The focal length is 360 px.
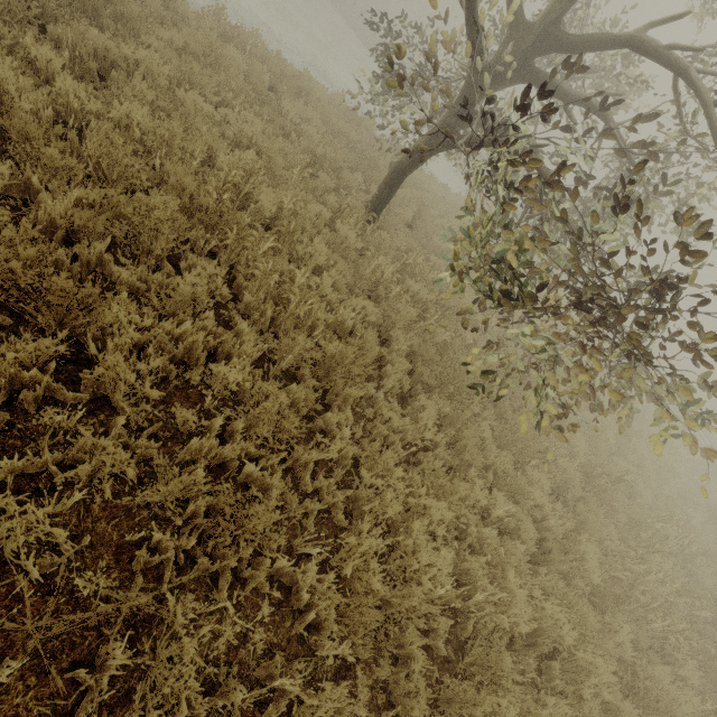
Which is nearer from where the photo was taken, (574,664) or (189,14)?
(574,664)

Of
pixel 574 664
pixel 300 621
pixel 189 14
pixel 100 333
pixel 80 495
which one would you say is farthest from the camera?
pixel 189 14

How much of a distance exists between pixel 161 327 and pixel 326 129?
8.96 meters

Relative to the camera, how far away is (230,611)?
100 inches

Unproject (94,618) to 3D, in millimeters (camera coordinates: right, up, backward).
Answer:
(-1591, -1571, -2162)

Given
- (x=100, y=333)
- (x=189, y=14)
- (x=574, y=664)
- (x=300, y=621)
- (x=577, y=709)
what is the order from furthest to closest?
(x=189, y=14) > (x=574, y=664) > (x=577, y=709) > (x=100, y=333) > (x=300, y=621)

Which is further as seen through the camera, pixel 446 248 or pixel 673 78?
pixel 446 248

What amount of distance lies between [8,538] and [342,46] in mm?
32645

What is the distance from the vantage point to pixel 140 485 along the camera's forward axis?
9.48 ft

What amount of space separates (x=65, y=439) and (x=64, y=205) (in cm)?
233

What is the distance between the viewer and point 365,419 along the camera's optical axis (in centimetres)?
491

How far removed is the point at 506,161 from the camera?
145 inches

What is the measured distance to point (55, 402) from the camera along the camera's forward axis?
285cm

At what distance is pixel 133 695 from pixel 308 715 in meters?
1.14

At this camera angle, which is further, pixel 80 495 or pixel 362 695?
pixel 362 695

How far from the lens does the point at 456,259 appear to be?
380cm

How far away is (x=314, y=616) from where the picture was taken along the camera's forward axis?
9.08 ft

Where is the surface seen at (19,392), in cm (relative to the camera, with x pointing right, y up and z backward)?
(-260, -26, -275)

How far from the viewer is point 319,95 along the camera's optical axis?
10797mm

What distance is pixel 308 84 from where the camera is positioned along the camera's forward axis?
34.0 feet

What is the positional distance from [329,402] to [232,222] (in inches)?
108

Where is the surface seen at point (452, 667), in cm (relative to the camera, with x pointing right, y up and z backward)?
(95, -314, -364)
